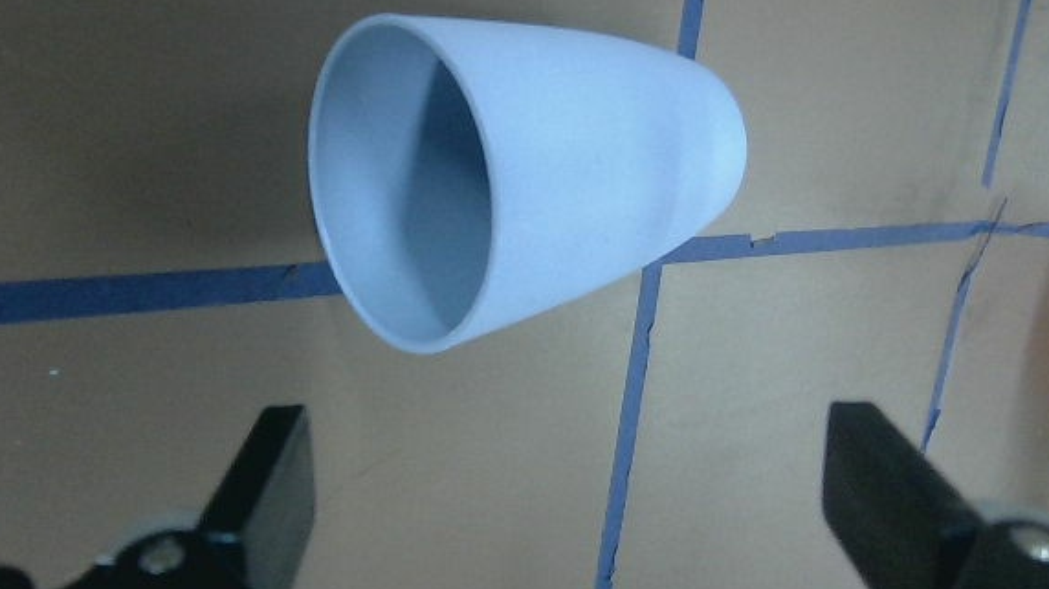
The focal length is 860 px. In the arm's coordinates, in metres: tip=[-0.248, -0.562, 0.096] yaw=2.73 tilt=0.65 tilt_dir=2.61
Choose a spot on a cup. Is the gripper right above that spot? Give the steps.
Cup: at (503, 167)
Spot straight below the gripper: (422, 333)
Error right in the picture ≈ 0.006 m
Error up in the picture ≈ 0.043 m
Picture right, in the arm's axes = (cos(yaw), sin(yaw)) = (cos(2.73), sin(2.73)) = (-0.916, 0.400)
Picture up, in the arm's axes = (-sin(yaw), cos(yaw)) = (-0.400, -0.916)
Move = error right * picture right + error up * picture up = 0.006 * (-0.916, 0.400) + 0.043 * (-0.400, -0.916) = (-0.023, -0.037) m
Goal = tip + move = (-0.248, -0.562) + (-0.023, -0.037) = (-0.271, -0.599) m
Distance to move = sqrt((-0.023)^2 + (-0.037)^2) = 0.044 m
Lined up (within 0.02 m)? 0.044 >= 0.02, so no
